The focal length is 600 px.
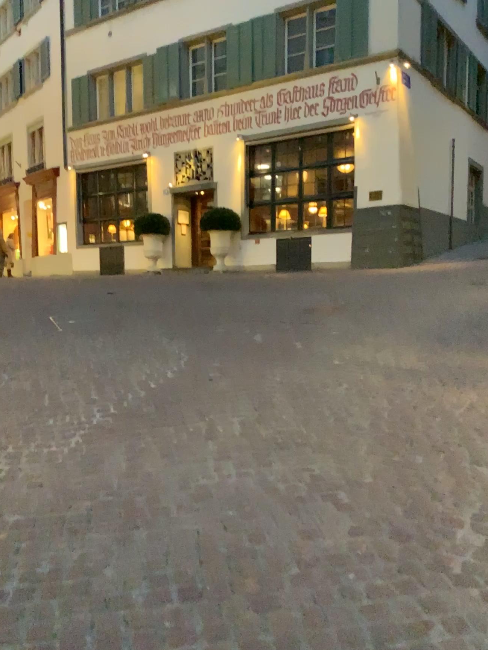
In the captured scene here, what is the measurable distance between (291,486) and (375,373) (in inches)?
80.3

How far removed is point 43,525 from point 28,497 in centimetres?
31

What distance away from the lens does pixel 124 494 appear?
280 cm

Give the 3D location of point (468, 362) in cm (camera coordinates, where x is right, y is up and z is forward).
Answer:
(184, -31, 488)

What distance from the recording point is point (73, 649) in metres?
1.79

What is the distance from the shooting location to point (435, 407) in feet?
12.8

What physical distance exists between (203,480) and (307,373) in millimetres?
2004

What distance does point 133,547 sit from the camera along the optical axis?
2341 millimetres

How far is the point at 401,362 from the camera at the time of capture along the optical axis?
4.94 m

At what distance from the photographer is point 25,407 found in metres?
4.08

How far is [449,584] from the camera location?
82.3 inches

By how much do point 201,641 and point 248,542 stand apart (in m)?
0.58

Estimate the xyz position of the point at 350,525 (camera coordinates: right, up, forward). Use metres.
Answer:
(0.44, -0.84, 2.49)

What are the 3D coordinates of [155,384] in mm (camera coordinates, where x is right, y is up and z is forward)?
(-675, -460, 4569)

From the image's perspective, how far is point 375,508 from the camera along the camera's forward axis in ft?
8.59

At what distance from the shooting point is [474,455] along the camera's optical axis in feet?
10.3

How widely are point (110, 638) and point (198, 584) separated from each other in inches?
14.5

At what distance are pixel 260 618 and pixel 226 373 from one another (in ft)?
9.82
